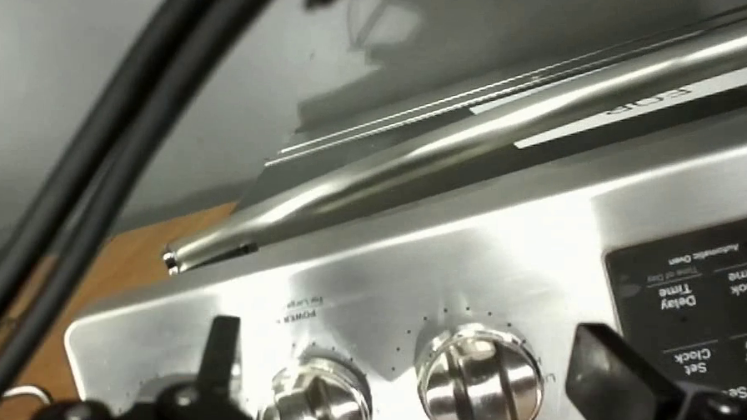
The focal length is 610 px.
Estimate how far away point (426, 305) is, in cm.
26.7
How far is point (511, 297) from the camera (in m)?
0.26
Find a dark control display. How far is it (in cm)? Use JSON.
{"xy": [721, 287], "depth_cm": 24.3}
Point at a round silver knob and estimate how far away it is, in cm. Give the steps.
Position in the image: (481, 379)
Opposite edges: (425, 360), (536, 414)
Size in pixels = √((536 - 425)² + (414 - 360)²) = 123 px
Actual size ≈ 4.8 cm
Distance = focal length × actual size / size in pixels = 610 × 4.8 / 123 = 23.8 cm
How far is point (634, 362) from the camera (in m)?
0.14
